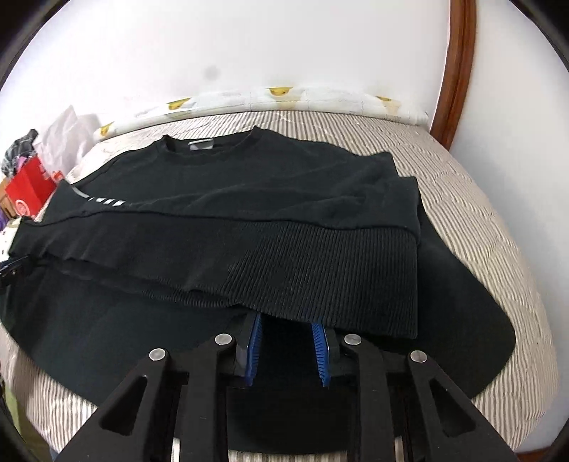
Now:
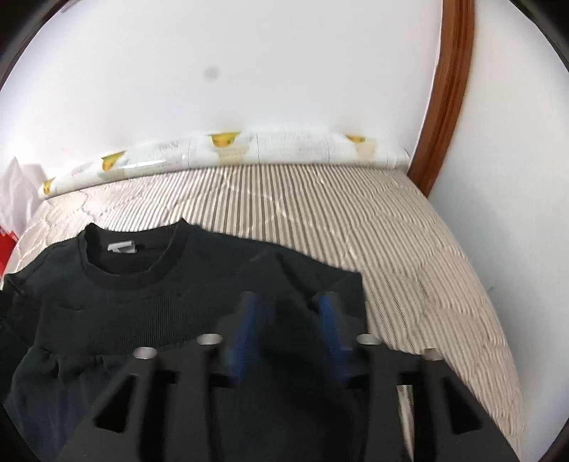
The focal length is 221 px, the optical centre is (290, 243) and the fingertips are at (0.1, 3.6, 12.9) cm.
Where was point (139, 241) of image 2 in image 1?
[215, 142]
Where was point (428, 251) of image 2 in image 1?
[443, 171]
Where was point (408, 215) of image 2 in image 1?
[427, 150]
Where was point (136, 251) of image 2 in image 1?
[212, 147]
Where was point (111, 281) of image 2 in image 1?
[191, 159]
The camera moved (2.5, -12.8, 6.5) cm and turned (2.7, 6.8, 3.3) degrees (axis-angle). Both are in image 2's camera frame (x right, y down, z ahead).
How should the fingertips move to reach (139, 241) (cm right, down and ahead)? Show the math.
Match in image 1: (215, 142)
Lens distortion: too large to triangulate
Estimated depth: about 21.6 cm
Right of the camera: about -17.8 cm
Down from the camera: about -0.3 cm
Offset = (right, down, depth) - fingertips = (-17.8, -0.3, 21.6) - (0.1, 3.6, 12.9) = (-17.9, -3.9, 8.7) cm
Between the fingers? no
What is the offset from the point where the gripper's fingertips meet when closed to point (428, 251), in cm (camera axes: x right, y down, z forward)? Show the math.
Match in image 1: (443, 171)
Lens distortion: too large to triangulate
Estimated depth: about 25.1 cm
Right of the camera: about 18.2 cm
Down from the camera: about 1.1 cm
Offset = (right, down, depth) - fingertips = (18.2, 1.1, 25.1) - (0.1, 3.6, 12.9) = (18.1, -2.5, 12.2) cm
Between the fingers? no
